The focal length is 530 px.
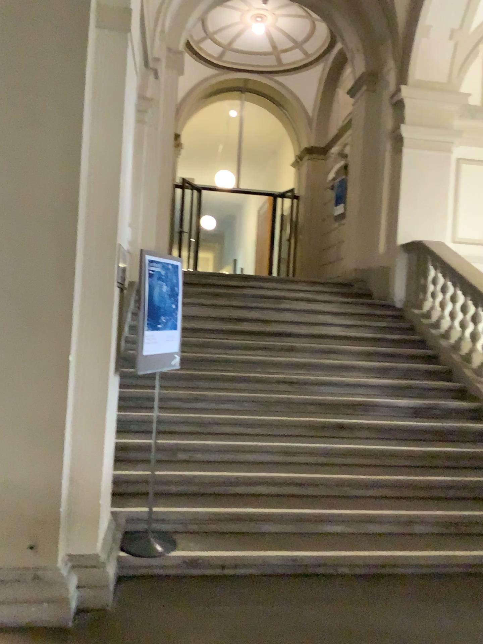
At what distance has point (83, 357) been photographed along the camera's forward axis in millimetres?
2883

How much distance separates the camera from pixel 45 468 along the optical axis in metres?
2.71

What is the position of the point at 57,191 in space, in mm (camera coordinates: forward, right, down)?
(2727, -932, -632)

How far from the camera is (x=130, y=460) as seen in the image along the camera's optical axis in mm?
3941

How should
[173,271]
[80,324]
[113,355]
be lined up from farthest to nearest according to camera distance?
[173,271], [113,355], [80,324]

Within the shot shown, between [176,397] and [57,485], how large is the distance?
6.68 feet

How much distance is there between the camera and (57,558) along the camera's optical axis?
2.74 m

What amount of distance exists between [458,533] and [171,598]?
6.66 ft

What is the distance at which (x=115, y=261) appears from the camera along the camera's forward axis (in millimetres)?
3012

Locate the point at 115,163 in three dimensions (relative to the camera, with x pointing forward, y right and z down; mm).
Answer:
(2965, -692, -840)

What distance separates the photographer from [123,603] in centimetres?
289

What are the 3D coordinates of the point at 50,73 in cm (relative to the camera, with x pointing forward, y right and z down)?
(272, -97, -123)

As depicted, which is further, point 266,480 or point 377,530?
point 266,480

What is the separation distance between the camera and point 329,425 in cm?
468

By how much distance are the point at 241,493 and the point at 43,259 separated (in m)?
2.20

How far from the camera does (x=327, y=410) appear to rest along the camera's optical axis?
488 centimetres

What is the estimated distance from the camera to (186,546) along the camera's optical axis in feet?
11.0

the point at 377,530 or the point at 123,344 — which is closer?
the point at 123,344

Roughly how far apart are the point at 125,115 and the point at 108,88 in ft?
0.54

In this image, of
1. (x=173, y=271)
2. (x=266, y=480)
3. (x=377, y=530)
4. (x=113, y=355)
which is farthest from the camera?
(x=266, y=480)

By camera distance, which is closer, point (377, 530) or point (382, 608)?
point (382, 608)

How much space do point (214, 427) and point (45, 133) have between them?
2651 millimetres

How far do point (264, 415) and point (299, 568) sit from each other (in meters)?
1.55
